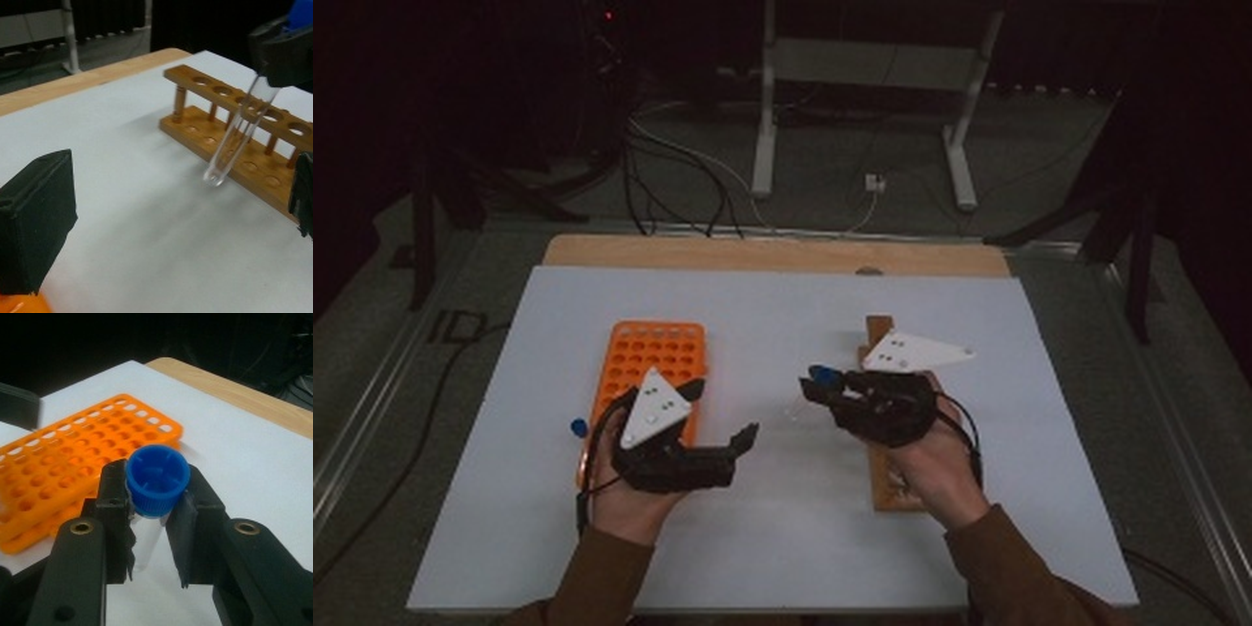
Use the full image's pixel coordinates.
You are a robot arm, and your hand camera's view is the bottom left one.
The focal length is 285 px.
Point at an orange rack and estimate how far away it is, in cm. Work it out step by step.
Pixel: (104, 443)
Edges: (4, 503), (171, 419)
Size in pixels = sqrt((171 - 4)**2 + (503 - 419)**2) = 187 px
Actual size ~ 21.3 cm
Depth = focal length * actual size / size in pixels = 285 * 21.3 / 187 = 32.5 cm
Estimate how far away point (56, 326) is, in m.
1.096
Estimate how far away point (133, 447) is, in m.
0.327
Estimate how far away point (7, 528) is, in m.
0.252
